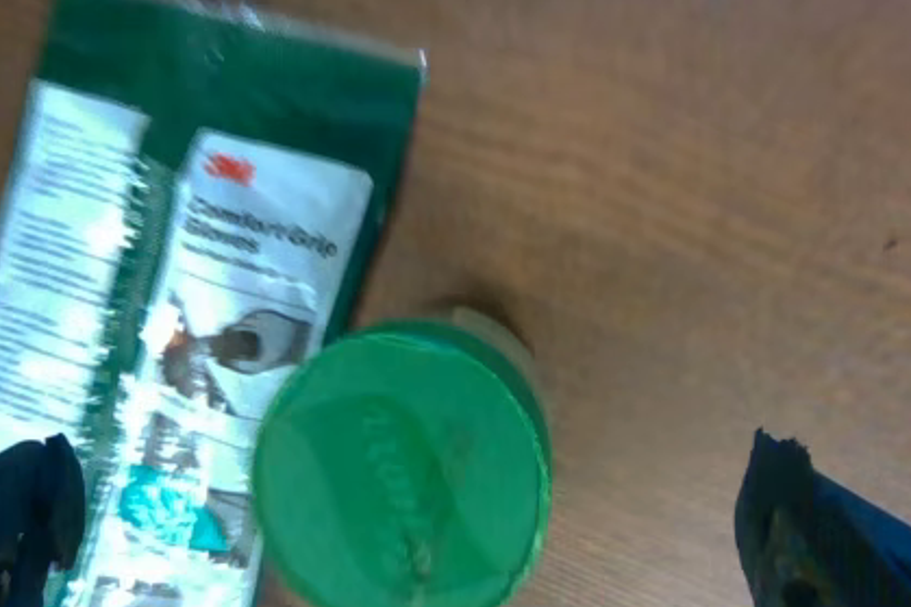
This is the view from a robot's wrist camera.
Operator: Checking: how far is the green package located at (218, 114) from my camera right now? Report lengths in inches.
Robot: roughly 9.6 inches
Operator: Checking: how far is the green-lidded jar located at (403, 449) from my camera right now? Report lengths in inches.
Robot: roughly 5.9 inches
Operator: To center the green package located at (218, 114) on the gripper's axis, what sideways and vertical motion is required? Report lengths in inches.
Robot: 2.4 inches left and 0.2 inches up
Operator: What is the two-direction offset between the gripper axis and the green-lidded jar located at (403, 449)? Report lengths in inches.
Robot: 0.1 inches right and 1.3 inches down
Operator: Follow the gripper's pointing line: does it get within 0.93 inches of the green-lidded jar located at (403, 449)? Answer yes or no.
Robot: no
